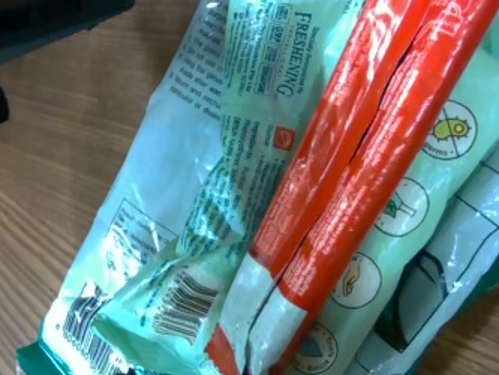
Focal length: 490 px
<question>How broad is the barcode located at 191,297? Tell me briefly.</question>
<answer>Just about 12 millimetres.</answer>
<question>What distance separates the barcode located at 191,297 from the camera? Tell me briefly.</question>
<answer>132 millimetres or so.</answer>
